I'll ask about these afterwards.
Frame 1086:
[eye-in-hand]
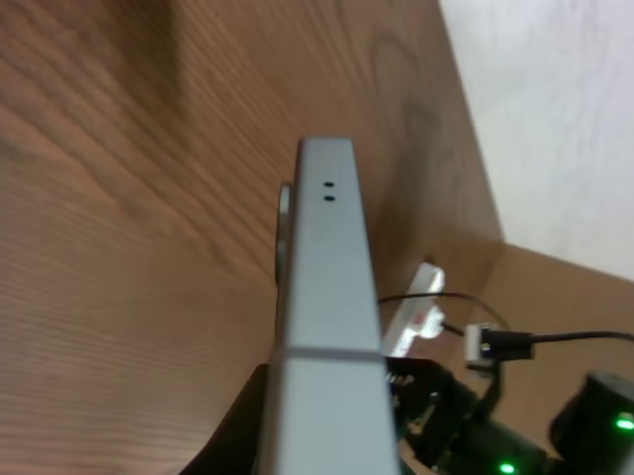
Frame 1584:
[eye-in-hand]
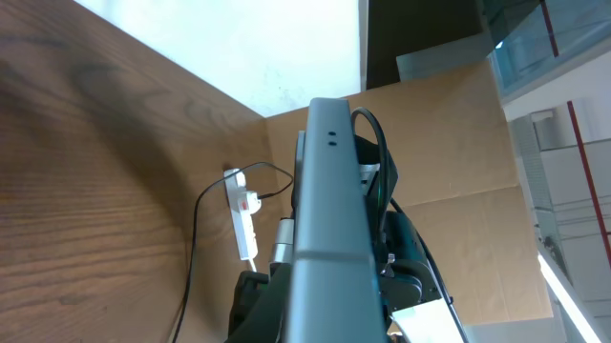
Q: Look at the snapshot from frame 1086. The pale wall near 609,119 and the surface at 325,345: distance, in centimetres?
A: 59.6
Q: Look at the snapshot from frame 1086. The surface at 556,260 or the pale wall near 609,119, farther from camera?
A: surface at 556,260
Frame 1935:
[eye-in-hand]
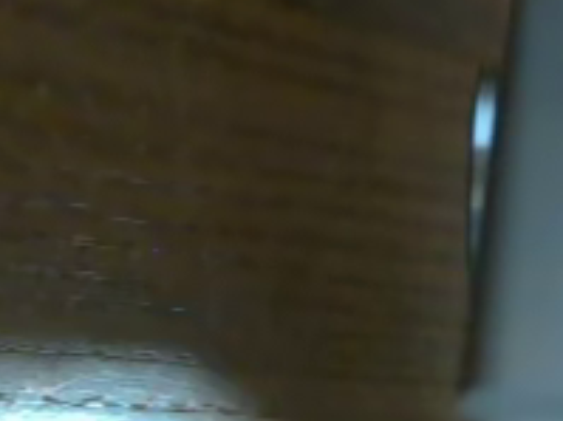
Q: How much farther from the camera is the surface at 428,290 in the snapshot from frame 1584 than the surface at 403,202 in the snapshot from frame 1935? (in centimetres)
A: 16.6
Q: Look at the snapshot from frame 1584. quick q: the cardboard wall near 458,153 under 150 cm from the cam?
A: yes
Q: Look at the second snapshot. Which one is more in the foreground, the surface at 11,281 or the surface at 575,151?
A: surface at 11,281
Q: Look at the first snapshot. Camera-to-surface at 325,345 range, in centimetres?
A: 6.8
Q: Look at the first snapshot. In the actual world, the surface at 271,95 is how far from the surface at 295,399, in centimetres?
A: 29.6
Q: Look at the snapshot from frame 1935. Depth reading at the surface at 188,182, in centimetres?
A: 8.8
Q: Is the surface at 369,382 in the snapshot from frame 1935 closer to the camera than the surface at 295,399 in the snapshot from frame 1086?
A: no
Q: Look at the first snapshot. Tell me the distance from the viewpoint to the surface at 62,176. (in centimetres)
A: 22.5
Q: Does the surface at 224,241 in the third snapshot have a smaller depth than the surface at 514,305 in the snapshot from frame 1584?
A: yes
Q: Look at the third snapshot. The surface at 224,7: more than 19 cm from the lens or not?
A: no
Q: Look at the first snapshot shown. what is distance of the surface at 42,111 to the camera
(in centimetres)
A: 20.7
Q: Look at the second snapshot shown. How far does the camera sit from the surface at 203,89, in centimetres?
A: 69.2
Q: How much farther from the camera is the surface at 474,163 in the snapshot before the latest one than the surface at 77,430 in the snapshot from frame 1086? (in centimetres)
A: 67.0
